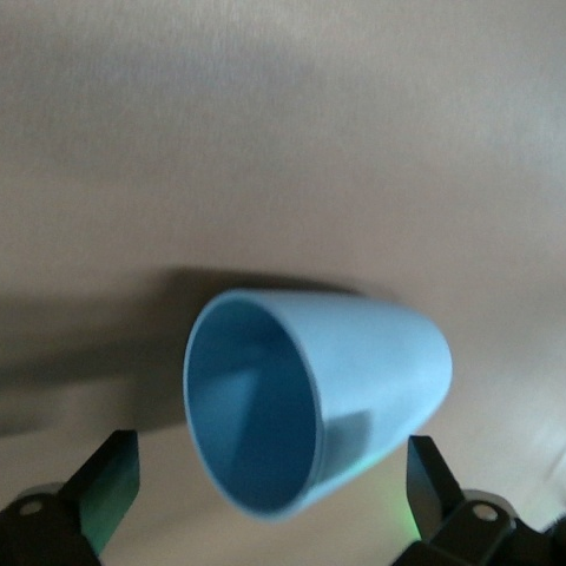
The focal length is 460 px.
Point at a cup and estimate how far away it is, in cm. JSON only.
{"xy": [276, 435], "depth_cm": 19.6}
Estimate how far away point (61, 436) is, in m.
0.170
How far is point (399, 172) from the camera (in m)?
0.205
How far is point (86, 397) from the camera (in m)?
0.168
